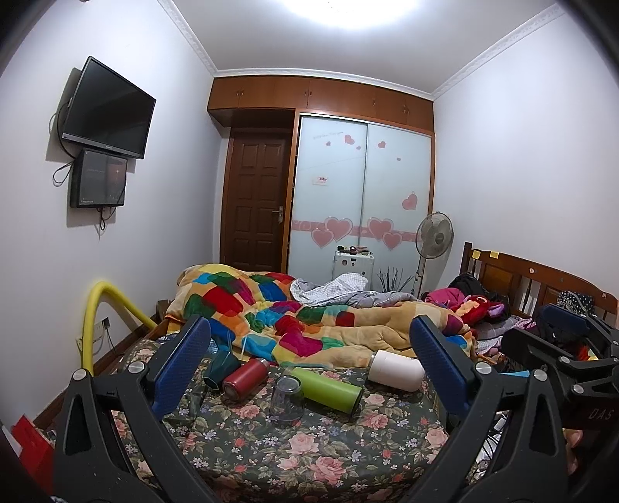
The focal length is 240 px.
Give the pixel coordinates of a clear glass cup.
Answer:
(286, 397)

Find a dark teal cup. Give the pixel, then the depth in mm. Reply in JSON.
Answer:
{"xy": [221, 367], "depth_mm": 463}

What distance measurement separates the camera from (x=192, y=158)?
2.05 metres

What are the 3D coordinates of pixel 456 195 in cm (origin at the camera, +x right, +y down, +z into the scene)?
(136.6, -50.0, 187.8)

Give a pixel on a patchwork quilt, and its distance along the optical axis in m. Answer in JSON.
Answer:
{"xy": [293, 313], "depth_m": 1.025}

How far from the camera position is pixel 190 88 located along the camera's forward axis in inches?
64.56

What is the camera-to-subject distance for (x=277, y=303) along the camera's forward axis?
1.14 m

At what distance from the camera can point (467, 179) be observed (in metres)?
1.69

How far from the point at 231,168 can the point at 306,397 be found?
2935 mm

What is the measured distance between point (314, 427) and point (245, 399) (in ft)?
0.54

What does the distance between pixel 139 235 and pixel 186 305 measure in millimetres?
893

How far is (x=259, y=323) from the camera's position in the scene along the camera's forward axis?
97.3 centimetres

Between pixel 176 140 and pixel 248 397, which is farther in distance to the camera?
pixel 176 140

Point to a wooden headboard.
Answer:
[542,279]

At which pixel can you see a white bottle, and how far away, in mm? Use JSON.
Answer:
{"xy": [395, 370], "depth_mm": 477}

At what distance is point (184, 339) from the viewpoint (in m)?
0.09

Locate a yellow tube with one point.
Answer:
(90, 313)

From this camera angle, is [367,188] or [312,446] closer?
[312,446]

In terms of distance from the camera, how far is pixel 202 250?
2.62 metres

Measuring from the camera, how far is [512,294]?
3.504ft

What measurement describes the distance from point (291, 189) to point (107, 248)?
1.71 m

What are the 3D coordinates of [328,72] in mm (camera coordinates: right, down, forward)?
(200, -1908, 2045)

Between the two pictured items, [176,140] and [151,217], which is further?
[176,140]
